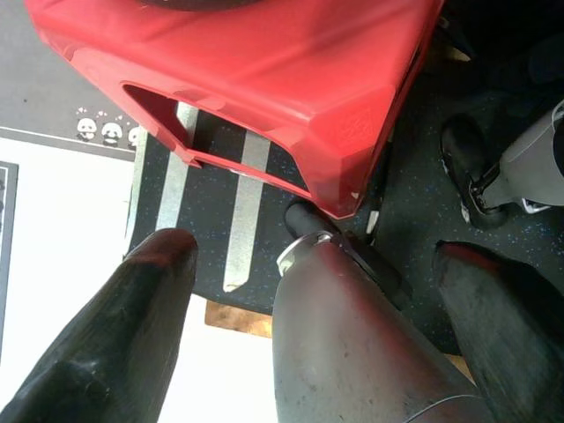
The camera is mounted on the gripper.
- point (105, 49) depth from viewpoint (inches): 9
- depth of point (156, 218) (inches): 26
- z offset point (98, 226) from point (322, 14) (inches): 22
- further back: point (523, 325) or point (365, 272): point (365, 272)
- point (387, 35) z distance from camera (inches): 8
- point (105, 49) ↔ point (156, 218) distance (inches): 18
